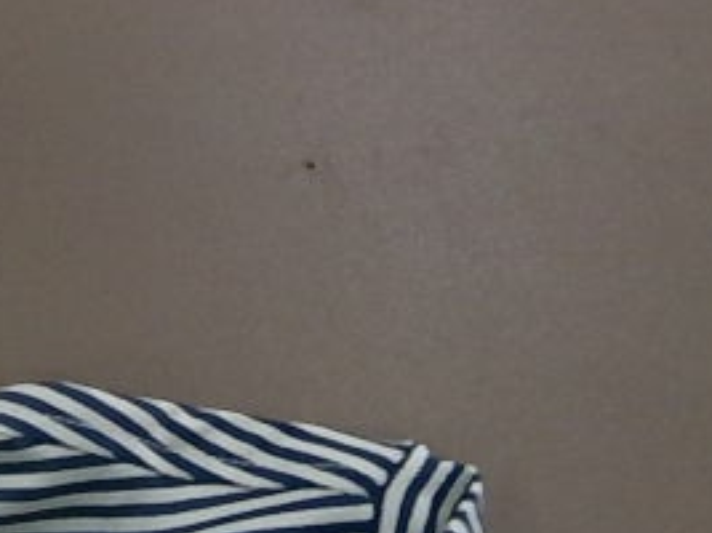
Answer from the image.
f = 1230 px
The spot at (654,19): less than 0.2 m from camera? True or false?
False.

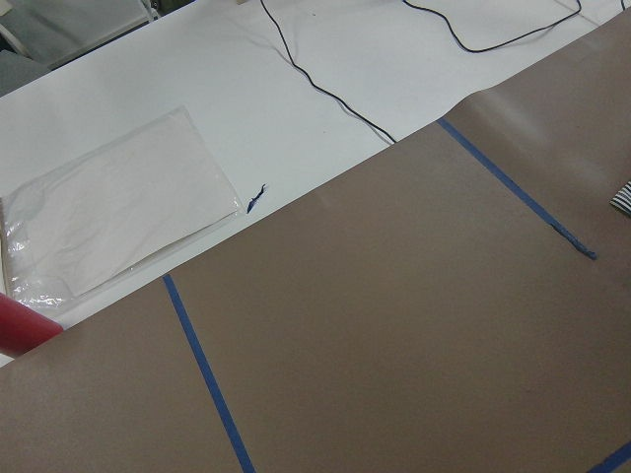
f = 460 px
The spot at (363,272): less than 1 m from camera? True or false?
True.

